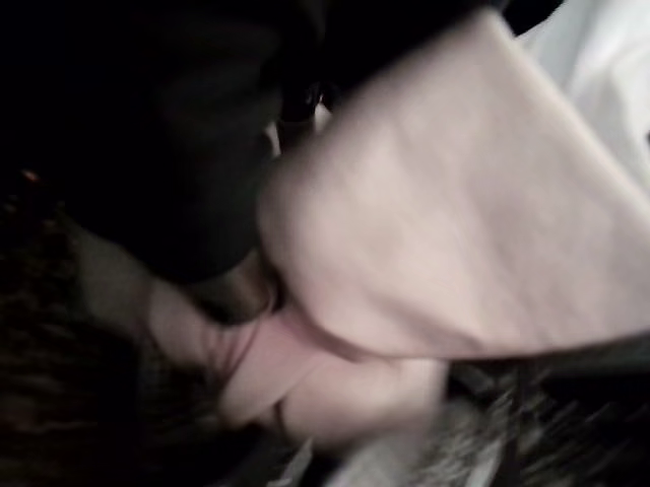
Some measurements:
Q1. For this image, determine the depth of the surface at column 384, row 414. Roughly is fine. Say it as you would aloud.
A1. Ninety-six millimetres

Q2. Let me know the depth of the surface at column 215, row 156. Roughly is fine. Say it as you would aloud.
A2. Sixty-one millimetres

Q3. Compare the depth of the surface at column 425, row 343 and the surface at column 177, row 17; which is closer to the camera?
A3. The surface at column 177, row 17

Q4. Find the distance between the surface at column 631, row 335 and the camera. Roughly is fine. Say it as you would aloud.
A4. Seventy-two millimetres

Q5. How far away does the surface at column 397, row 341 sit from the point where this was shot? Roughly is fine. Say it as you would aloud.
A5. Seventy-five millimetres

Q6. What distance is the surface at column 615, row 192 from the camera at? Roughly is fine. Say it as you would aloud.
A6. Sixty-two millimetres

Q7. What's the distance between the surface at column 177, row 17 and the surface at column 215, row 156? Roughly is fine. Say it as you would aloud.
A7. Twenty-two millimetres

